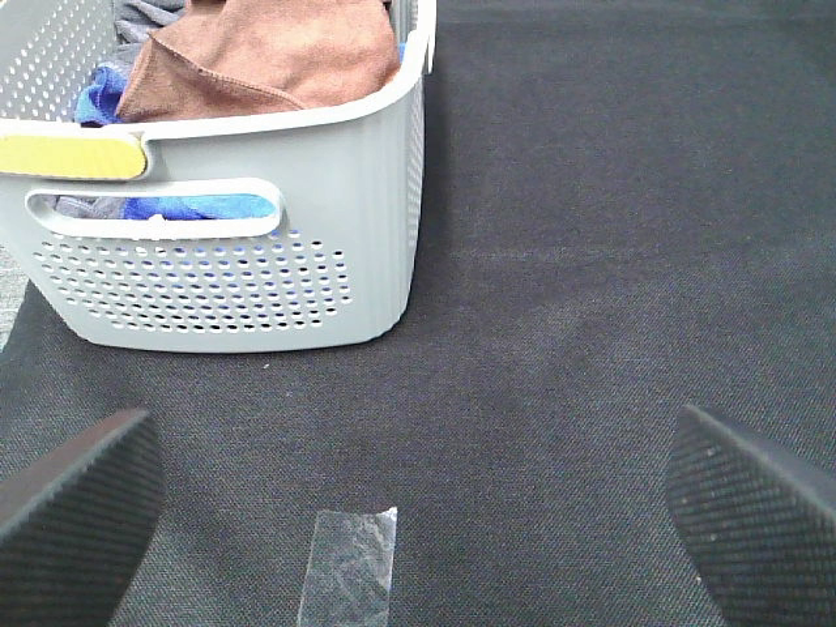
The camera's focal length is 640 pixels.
> how far left-right is the blue cloth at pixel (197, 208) relative to the hand
Answer in cm.
13.5 centimeters to the left
> to point at the towel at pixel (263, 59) how must the gripper move in left right and up down
Answer in cm.
11.0 centimeters to the left; 5.8 centimeters up
> How far left/right must the TCP travel to sit in line with the grey basket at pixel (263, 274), in cm?
8.1 centimeters to the left
> Compute the distance along the gripper's forward axis from the finger tips to the grey basket. Answer in cm.
23.4 centimeters
> How far must the end effector move forward until its tips are level with the towel, in cm?
42.1 centimeters
> Along the tool's pointing axis, how far past the tip is the blue cloth, in cm?
30.6 centimeters
